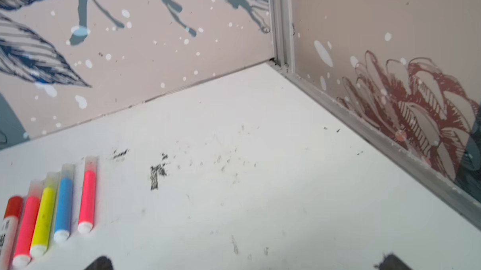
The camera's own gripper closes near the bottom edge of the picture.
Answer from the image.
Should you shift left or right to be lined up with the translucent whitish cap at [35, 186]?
Left

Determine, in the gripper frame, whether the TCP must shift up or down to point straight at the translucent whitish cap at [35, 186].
Down

